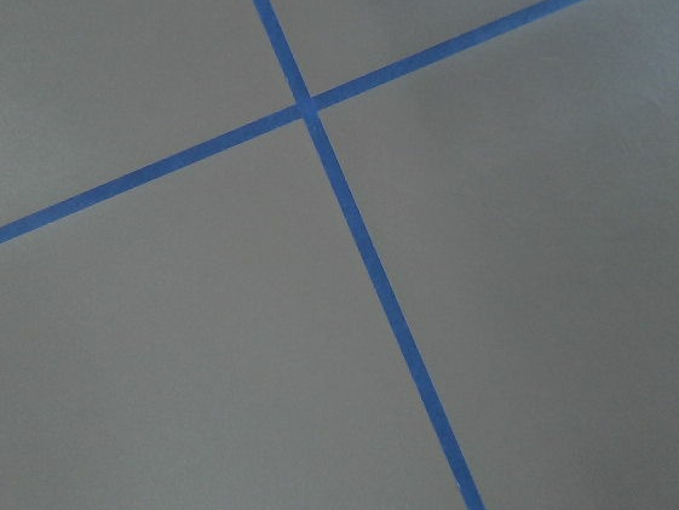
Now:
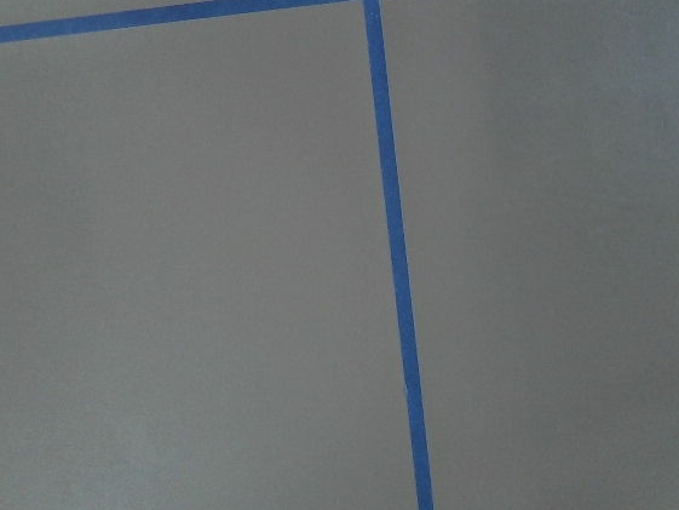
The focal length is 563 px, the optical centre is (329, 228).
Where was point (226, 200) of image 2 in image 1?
[225, 343]
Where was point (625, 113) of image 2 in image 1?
[584, 149]
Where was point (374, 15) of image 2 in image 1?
[317, 128]
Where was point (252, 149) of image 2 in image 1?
[237, 287]
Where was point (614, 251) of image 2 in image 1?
[620, 284]
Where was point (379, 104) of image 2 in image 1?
[346, 209]
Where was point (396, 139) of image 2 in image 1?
[372, 238]
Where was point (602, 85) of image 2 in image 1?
[553, 130]
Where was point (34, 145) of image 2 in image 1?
[28, 343]
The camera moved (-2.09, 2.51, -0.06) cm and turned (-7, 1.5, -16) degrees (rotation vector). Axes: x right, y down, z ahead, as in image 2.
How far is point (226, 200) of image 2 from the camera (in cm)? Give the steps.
In image 1: (225, 343)
Lens distortion: small
Corrected for the turn = (225, 343) rotated by (7, -1.5, 16) degrees = (193, 239)
Parallax in y = 239 - 200 = 39 px
Pixels from centre = 239 - 228 = 11 px
Depth = (focal length * move down - pixels from centre * move ahead) / parallax = (563 * 2.51 - 11 * (-0.06)) / 39 = (1413.13 - (-0.66)) / 39 = 1413.79 / 39 = 36.3 cm
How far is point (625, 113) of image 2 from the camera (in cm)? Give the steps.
In image 1: (584, 149)
Lens distortion: small
Corrected for the turn = (584, 149) rotated by (7, -1.5, 16) degrees = (592, 152)
Parallax in y = 152 - 113 = 39 px
Pixels from centre = 152 - 228 = -76 px
Depth = (focal length * move down - pixels from centre * move ahead) / parallax = (563 * 2.51 - (-76) * (-0.06)) / 39 = (1413.13 - 4.56) / 39 = 1408.57 / 39 = 36.1 cm
